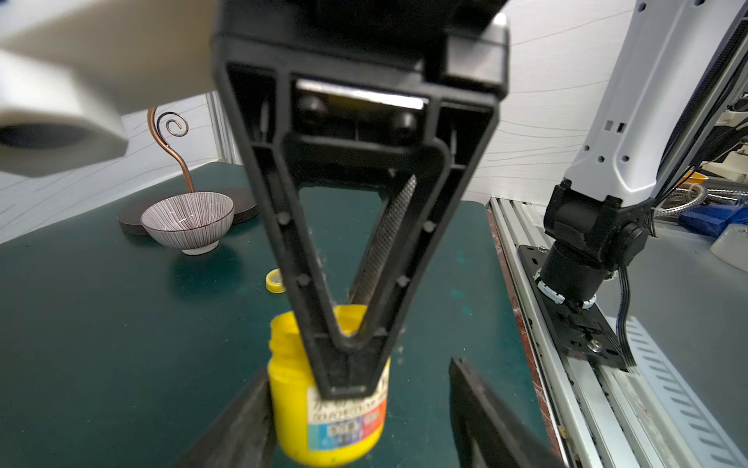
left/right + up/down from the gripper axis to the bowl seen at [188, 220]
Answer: The gripper should go 27.7 cm left and 8.4 cm down.
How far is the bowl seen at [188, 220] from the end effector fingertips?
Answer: About 41.5 cm from the bowl seen at [188, 220].
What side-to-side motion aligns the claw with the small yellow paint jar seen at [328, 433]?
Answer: Just about 1.3 cm left.
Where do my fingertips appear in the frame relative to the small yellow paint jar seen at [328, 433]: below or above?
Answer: In the frame, the fingertips are above the small yellow paint jar seen at [328, 433].
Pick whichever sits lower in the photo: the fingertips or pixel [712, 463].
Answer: In the photo, pixel [712, 463] appears lower than the fingertips.
